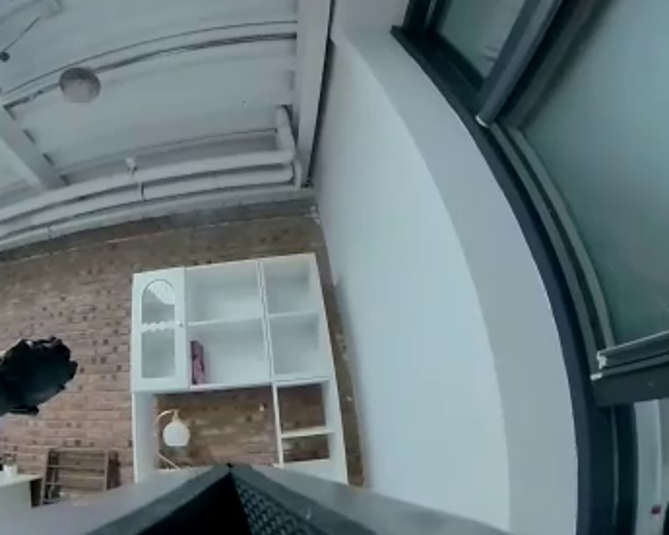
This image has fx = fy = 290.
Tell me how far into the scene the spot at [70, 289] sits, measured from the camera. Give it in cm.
152 cm

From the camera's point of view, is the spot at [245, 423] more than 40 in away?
Yep

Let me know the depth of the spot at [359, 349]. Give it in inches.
60 in

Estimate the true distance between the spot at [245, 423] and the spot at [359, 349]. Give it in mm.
761 mm

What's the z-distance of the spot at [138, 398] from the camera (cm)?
113 cm

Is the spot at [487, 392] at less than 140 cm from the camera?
Yep

